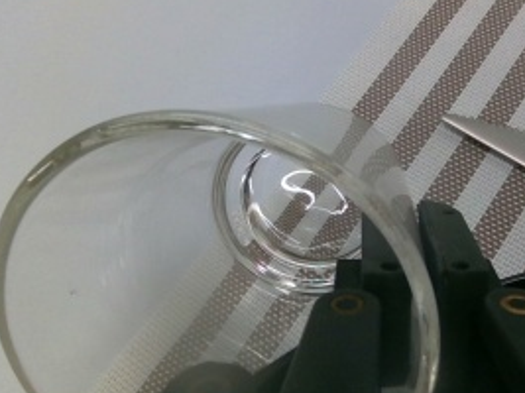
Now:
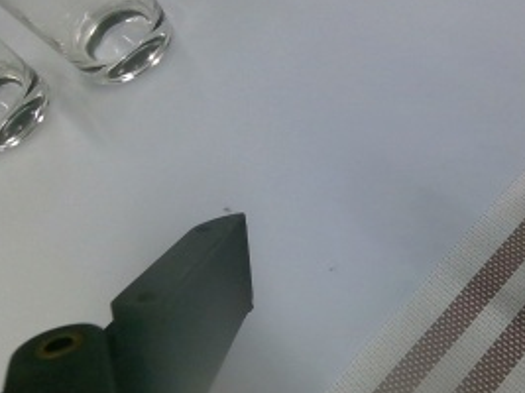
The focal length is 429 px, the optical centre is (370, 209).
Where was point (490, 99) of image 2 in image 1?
[254, 65]
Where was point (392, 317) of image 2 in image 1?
[139, 332]
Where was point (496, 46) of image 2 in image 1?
[263, 1]
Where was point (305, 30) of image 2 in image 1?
out of view
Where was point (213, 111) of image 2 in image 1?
out of view
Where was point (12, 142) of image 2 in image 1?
out of view
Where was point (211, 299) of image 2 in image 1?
on the gripper
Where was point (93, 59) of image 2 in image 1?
out of view
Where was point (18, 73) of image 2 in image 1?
out of view
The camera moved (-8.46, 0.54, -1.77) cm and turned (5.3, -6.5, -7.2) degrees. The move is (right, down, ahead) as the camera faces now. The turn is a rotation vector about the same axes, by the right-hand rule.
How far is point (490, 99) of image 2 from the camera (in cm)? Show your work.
Match in image 1: (254, 65)
Lens distortion: small
Without the rotation = (254, 65) rotated by (-5.3, 6.5, 7.2) degrees = (323, 101)
Parallax in x = 323 - 490 = -167 px
Pixels from centre = 323 - 370 = -47 px
Depth = (focal length × move right - pixels from centre × move ahead) / parallax = (429 × (-8.46) - (-47) × (-1.77)) / (-167) = (-3629.34 - 83.19) / (-167) = -3712.53 / (-167) = 22.2 cm
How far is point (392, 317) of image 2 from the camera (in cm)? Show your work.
Match in image 1: (139, 332)
Lens distortion: small
Without the rotation = (139, 332) rotated by (-5.3, 6.5, 7.2) degrees = (178, 342)
Parallax in x = 178 - 392 = -214 px
Pixels from centre = 178 - 370 = -192 px
Depth = (focal length × move right - pixels from centre × move ahead) / parallax = (429 × (-8.46) - (-192) × (-1.77)) / (-214) = (-3629.34 - 339.84) / (-214) = -3969.18 / (-214) = 18.5 cm
